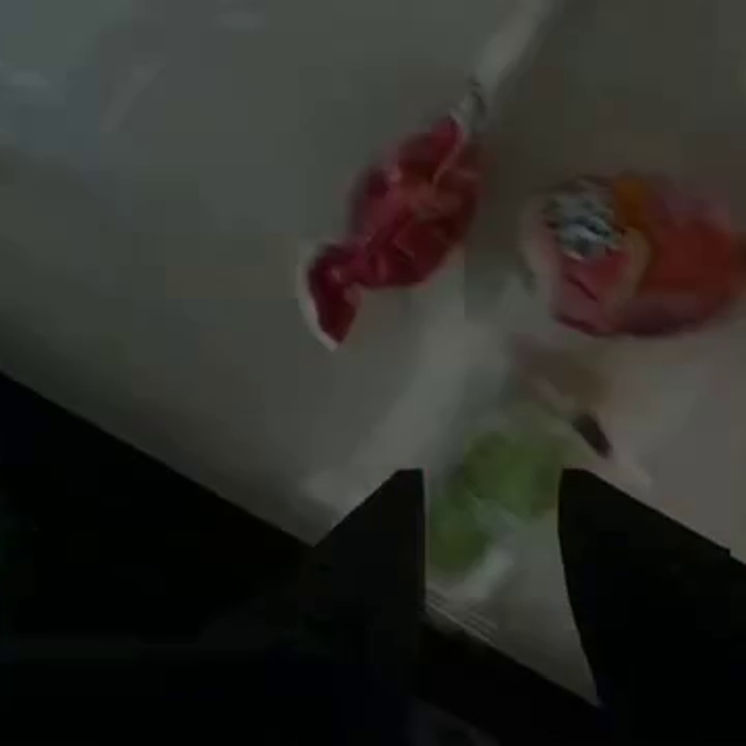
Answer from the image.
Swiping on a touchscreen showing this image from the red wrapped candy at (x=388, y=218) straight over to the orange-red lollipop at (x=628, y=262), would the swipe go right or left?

right

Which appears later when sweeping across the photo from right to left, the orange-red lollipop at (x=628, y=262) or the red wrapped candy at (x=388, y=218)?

the red wrapped candy

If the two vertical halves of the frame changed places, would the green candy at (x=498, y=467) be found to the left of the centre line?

yes

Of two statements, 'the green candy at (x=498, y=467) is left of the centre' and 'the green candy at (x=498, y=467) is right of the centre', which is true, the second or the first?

the second

